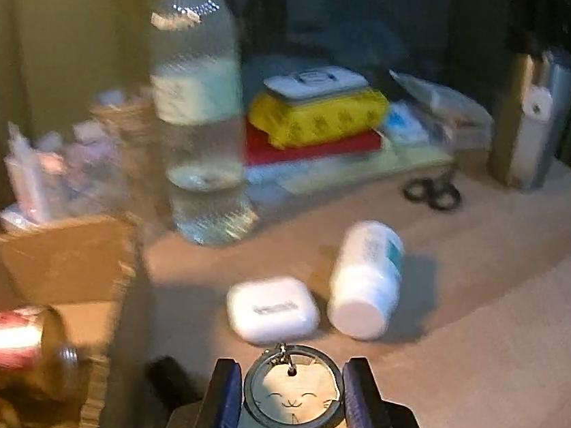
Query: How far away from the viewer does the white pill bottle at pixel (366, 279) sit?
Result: Its depth is about 24.9 cm.
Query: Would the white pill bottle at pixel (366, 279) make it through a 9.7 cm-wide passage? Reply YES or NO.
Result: YES.
